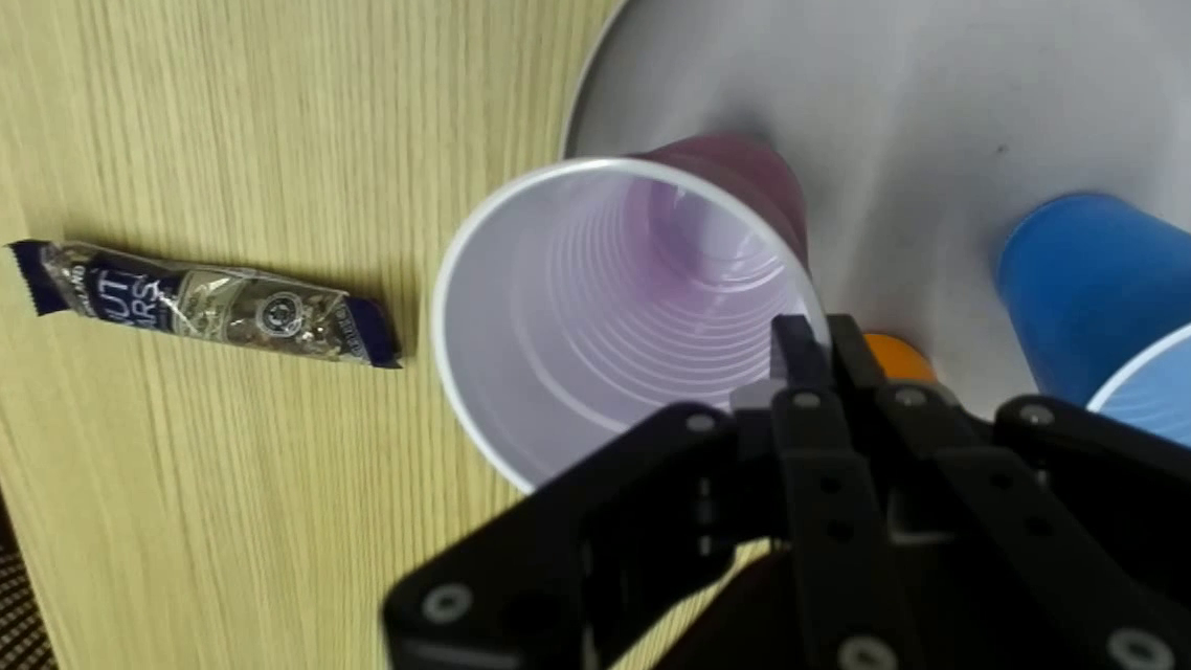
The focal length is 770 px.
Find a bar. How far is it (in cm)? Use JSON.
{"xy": [215, 306], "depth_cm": 32.8}
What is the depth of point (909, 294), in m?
0.31
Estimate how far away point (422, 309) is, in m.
0.34
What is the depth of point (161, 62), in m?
0.30
